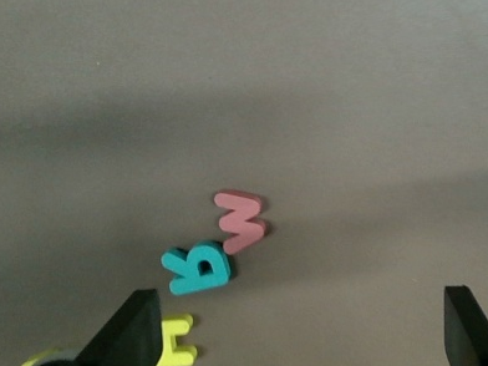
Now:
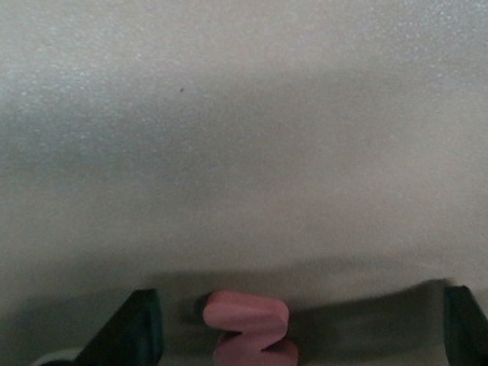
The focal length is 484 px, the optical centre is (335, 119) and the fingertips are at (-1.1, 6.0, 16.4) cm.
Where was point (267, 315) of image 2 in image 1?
[249, 203]
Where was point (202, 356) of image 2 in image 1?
[211, 225]
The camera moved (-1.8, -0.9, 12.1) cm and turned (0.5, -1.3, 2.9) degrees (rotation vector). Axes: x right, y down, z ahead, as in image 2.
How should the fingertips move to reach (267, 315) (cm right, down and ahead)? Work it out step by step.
Same point in image 1: (249, 203)
Lens distortion: small
Corrected for the turn = (249, 203) rotated by (-0.5, 1.3, -2.9) degrees = (265, 211)
Disparity in y = 211 - 315 = -104 px
Pixels from centre = 211 - 119 = 92 px
Depth = (focal length * move down - pixels from centre * move ahead) / disparity = (484 * (-0.9) - 92 * 12.1) / (-104) = (-435.6 - 1113.2) / (-104) = -1548.8 / (-104) = 14.9 cm
Right of the camera = (x - centre x) * depth / focal length = (267 - 335) * 14.9 / 484 = -2.1 cm
Down from the camera = (y - centre y) * depth / focal length = (315 - 119) * 14.9 / 484 = 6.0 cm
From the fingertips = (right, down, depth) - fingertips = (-2.1, 6.0, 14.9) - (-1.1, 6.0, 16.4) = (-1.0, 0.0, -1.5) cm
Is that point where the fingertips would close? yes
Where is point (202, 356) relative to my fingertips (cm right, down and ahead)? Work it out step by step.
Same point in image 1: (211, 225)
Lens distortion: small
Corrected for the turn = (211, 225) rotated by (-0.5, 1.3, -2.9) degrees = (228, 235)
Disparity in y = 235 - 356 = -121 px
Pixels from centre = 235 - 119 = 116 px
Depth = (focal length * move down - pixels from centre * move ahead) / disparity = (484 * (-0.9) - 116 * 12.1) / (-121) = (-435.6 - 1403.6) / (-121) = -1839.2 / (-121) = 15.2 cm
Right of the camera ≈ -4.2 cm
Down from the camera ≈ 7.6 cm
From the fingertips = (right, down, depth) - fingertips = (-4.2, 7.6, 15.2) - (-1.1, 6.0, 16.4) = (-3.1, 1.6, -1.2) cm
Is that point where the fingertips would close? maybe
